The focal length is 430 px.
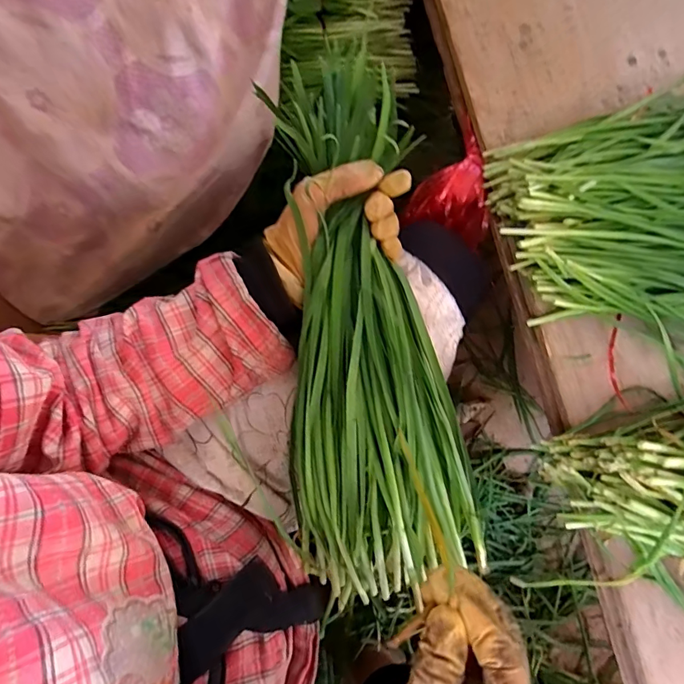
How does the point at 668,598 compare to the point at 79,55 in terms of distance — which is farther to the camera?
the point at 79,55

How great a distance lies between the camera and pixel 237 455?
355mm

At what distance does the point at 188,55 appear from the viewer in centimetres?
48.7

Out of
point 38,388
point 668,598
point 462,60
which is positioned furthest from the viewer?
point 462,60

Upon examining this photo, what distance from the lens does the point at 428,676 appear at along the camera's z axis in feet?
0.64

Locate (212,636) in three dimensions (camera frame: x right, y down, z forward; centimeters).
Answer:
(-8.7, 20.0, 28.6)

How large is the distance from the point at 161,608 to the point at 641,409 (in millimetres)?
386

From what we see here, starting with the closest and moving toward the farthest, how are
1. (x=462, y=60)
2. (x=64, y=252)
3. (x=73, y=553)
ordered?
(x=73, y=553) → (x=462, y=60) → (x=64, y=252)

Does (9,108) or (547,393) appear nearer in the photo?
(547,393)

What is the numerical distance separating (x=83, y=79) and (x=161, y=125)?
8.9 cm

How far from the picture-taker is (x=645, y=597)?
0.32 m

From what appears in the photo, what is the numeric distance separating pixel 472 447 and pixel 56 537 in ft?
2.05

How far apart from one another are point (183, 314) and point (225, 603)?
208 millimetres

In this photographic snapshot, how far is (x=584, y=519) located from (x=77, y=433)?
0.36 meters

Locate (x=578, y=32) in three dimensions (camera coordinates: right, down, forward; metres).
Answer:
(0.256, -0.334, 0.477)

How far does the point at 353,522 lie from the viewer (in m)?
0.30

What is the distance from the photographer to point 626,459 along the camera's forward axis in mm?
297

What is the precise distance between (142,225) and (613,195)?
0.56 metres

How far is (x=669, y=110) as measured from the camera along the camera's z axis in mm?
404

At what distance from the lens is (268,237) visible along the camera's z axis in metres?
0.32

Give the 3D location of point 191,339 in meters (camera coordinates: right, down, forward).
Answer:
(-0.108, -0.001, 0.315)

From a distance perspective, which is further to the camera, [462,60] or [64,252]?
[64,252]

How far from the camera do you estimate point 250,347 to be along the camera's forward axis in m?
0.32
